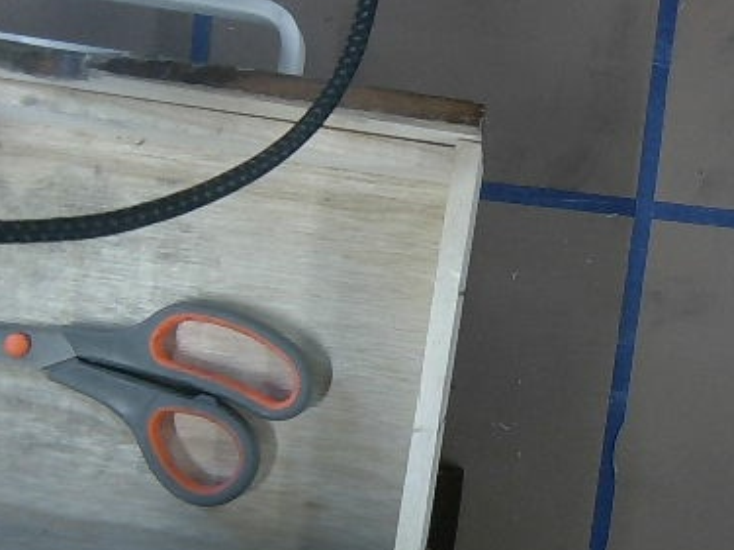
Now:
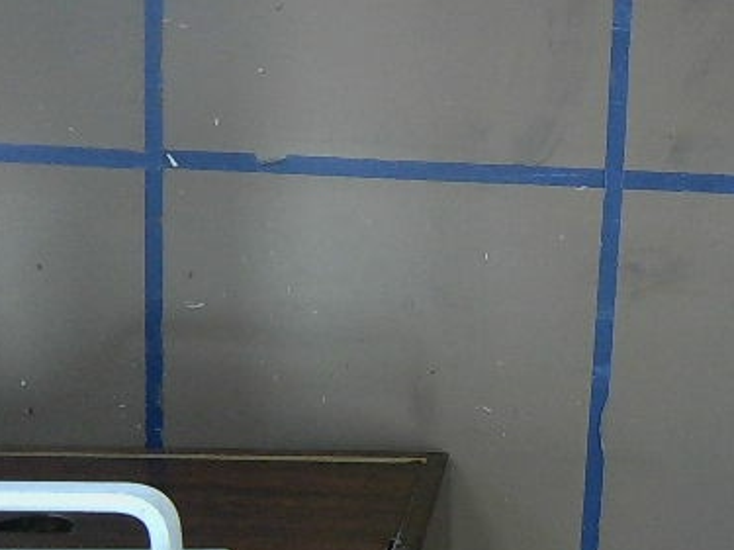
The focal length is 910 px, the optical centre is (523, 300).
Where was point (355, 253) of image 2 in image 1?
hidden
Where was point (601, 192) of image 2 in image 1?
[631, 221]
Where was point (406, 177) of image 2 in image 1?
hidden
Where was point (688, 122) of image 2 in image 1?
[718, 158]
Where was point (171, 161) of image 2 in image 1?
hidden
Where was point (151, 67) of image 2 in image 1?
hidden
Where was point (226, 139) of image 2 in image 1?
hidden
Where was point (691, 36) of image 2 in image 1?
[728, 76]
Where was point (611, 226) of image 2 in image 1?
[638, 254]
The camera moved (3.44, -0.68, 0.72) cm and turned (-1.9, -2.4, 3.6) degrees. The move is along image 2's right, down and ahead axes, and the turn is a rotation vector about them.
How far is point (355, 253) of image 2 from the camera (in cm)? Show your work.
Match in image 1: hidden, so can't triangulate
Depth by eye ~ 48.6 cm
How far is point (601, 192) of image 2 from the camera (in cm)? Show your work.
Match in image 1: (631, 221)
Lens distortion: small
With the camera's turn undone = (631, 221) rotated by (1.9, 2.4, -3.6) degrees = (664, 182)
Shift in x = 664 - 601 = 63 px
Pixels from centre = 664 - 523 = 141 px
Depth = (focal length * move right - pixels from centre * move ahead) / shift = (910 * 3.44 - 141 * 0.72) / 63 = (3130.4 - 101.52) / 63 = 3028.88 / 63 = 48.1 cm
